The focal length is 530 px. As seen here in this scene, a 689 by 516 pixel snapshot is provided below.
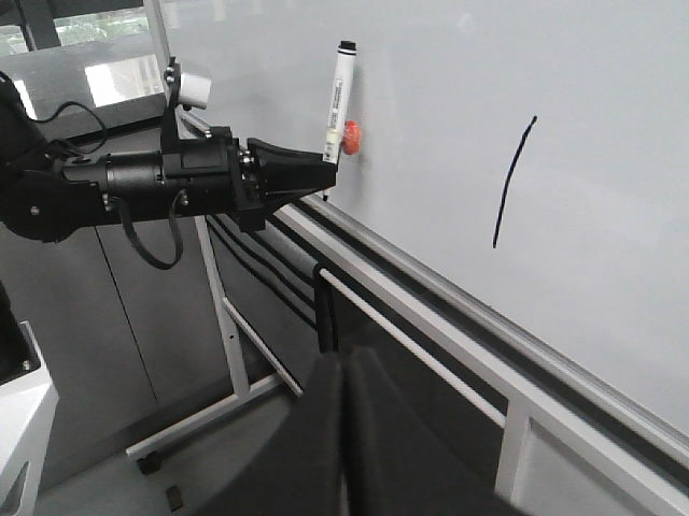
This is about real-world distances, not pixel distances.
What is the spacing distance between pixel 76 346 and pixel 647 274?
3.467 ft

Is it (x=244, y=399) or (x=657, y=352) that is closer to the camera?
(x=657, y=352)

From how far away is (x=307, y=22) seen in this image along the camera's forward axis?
0.483 metres

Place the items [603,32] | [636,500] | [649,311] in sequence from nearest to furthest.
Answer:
[603,32] → [649,311] → [636,500]

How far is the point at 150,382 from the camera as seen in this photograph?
120.0 centimetres

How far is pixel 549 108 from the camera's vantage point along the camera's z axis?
309mm

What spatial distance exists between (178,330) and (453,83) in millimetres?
966

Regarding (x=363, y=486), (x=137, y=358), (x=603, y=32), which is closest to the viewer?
(x=363, y=486)

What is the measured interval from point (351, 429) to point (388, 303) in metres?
0.444

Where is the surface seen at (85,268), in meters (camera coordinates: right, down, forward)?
(-0.487, 0.039, 0.983)

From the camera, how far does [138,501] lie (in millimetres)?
1210

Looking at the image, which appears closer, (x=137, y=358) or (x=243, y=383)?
(x=137, y=358)

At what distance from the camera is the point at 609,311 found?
12.71 inches

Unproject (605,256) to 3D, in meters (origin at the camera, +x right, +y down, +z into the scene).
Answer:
(0.151, 0.006, 0.312)

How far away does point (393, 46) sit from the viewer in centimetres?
40.2

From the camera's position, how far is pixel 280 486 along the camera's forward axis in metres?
0.066

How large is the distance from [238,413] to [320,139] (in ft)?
3.429

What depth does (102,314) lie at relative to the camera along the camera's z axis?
1.050 metres

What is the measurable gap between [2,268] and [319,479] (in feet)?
3.346

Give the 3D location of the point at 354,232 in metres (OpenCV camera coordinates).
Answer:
(0.006, -0.015, 0.537)

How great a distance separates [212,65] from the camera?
0.696m

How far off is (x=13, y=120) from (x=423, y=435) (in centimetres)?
38.6

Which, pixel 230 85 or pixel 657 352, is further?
pixel 230 85
